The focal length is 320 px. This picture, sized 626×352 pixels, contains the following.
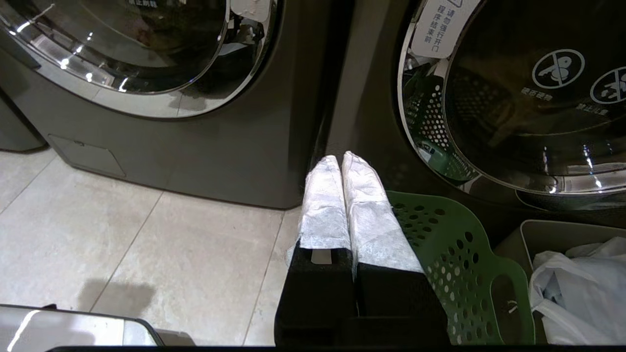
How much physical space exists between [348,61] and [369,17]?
0.08 meters

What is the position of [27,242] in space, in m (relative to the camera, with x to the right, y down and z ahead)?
(-0.681, 0.159, 0.754)

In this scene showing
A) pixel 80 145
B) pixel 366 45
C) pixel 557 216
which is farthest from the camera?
pixel 80 145

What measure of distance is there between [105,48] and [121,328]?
45.4 cm

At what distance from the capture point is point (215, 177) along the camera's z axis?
2.554 ft

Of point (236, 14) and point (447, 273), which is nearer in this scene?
point (236, 14)

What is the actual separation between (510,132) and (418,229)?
0.26 metres

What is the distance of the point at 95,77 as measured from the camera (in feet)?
1.89

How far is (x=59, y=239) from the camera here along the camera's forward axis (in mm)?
767

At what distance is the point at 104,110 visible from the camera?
0.65 meters

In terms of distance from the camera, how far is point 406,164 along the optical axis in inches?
23.22

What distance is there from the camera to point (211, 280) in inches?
29.49

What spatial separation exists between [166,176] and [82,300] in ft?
1.06

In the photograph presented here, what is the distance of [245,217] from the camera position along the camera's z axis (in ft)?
2.81

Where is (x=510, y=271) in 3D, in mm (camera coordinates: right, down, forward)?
(302, 146, 481)

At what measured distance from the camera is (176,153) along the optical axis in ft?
2.38

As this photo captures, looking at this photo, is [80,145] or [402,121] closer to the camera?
[402,121]

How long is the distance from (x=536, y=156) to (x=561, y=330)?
0.882 ft

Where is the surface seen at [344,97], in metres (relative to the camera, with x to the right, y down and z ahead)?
(0.053, -0.132, 0.533)

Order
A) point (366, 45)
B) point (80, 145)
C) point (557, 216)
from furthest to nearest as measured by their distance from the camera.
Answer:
1. point (80, 145)
2. point (557, 216)
3. point (366, 45)

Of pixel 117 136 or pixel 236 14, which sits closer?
pixel 236 14

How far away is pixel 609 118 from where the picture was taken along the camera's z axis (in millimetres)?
437

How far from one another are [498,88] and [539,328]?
406 millimetres
